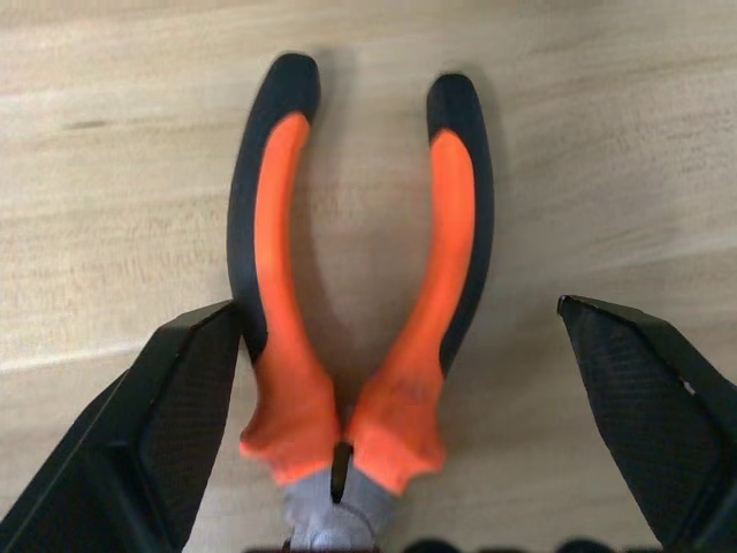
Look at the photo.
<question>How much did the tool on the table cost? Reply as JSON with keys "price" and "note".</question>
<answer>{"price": null, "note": "can't tell the price from a photo"}</answer>
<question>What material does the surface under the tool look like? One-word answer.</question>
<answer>Wood</answer>
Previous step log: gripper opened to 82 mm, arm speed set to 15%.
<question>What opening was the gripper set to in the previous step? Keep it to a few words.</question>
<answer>Opened to 82 mm</answer>
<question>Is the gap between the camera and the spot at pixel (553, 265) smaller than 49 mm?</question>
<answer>No.</answer>
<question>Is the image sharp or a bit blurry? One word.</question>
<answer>Blurry</answer>
